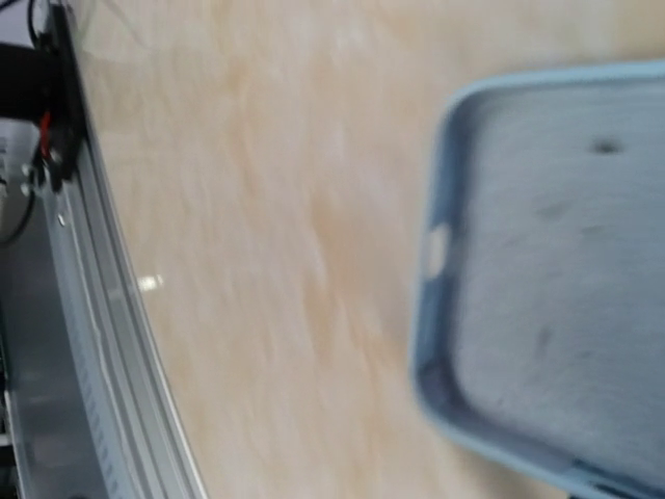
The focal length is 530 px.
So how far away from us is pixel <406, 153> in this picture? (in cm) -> ~13.2 centimeters
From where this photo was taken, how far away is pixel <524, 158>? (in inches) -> ~4.1 inches
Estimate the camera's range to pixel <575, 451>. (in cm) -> ~9.5 centimeters
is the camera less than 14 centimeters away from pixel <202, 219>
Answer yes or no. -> no
